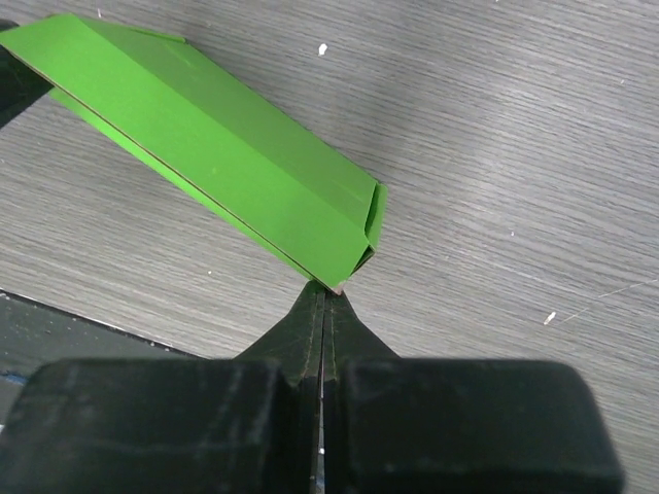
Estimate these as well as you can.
How much more must the gripper move forward for its fingers to be level with the bright green paper box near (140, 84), in m? Digits only. Answer: 0.037
What left-right shift would put the TCP in line with the bright green paper box, in m? Digits only. Count right as positive. Answer: -0.057
